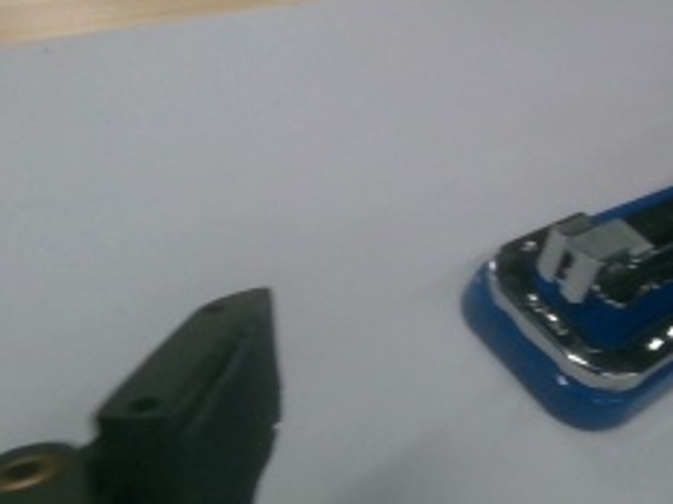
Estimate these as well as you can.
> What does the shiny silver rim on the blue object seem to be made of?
Metal or chrome-plated plastic
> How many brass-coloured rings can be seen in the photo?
One
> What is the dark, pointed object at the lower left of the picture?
It appears to be a finger of the gripper.
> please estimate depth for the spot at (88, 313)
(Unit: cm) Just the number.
17.1
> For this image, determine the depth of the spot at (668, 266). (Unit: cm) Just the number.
15.8
